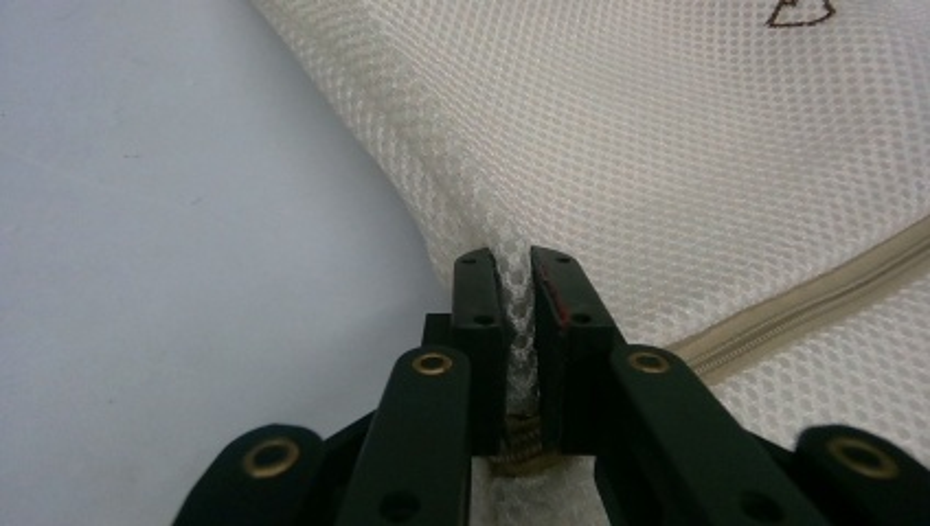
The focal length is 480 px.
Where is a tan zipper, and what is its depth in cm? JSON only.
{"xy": [746, 336], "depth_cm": 11.3}
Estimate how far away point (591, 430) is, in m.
0.079
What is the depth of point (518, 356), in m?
0.093
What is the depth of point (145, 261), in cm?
13.9
